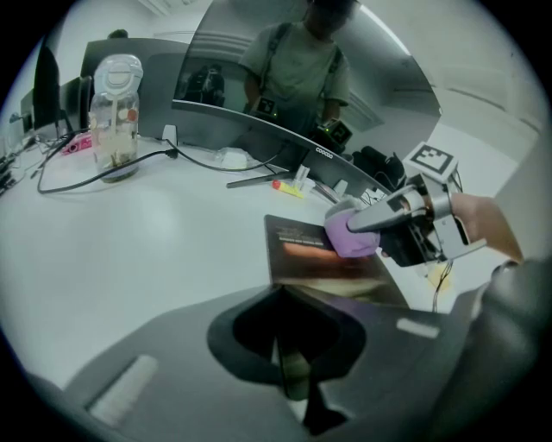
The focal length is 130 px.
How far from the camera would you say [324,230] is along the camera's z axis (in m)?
0.221

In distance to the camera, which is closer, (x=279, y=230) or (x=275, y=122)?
(x=279, y=230)

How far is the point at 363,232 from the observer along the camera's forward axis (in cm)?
15.9

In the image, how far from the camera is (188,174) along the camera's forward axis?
0.199 m

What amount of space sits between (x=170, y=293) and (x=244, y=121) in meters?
0.262

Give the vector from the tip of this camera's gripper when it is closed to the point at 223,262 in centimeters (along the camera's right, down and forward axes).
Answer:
(-6.1, -1.4, 0.6)

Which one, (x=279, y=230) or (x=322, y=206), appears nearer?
(x=279, y=230)

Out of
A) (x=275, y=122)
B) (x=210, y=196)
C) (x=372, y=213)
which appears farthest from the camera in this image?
(x=275, y=122)

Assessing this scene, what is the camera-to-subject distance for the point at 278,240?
0.530 feet

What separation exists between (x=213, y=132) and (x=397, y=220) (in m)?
0.402

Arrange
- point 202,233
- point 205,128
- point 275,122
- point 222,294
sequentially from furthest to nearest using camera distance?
point 205,128 > point 275,122 > point 202,233 > point 222,294

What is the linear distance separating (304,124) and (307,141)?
0.032 metres

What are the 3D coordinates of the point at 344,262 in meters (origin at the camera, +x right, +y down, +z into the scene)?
(0.095, 0.061, 0.173)

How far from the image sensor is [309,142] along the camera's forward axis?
0.759 feet

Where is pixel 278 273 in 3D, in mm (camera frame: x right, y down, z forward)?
(-1, 53, 126)

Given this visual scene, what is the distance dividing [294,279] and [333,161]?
0.261m

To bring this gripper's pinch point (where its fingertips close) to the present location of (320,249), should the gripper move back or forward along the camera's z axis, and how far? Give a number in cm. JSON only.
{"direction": "forward", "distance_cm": 6.7}

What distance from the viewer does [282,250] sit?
0.496 ft

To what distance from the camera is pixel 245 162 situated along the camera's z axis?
269mm

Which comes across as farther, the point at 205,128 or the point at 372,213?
the point at 205,128

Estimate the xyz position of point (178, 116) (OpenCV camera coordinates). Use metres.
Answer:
(-0.252, -0.260, 0.223)

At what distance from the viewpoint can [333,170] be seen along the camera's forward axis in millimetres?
387

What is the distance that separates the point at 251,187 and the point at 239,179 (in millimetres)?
34

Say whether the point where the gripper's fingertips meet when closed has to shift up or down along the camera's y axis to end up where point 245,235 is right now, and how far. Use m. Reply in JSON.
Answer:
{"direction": "up", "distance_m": 0.036}

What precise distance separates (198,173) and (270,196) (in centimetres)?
14.5

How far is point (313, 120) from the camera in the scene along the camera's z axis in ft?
0.675

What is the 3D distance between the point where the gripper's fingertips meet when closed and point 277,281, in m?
0.014
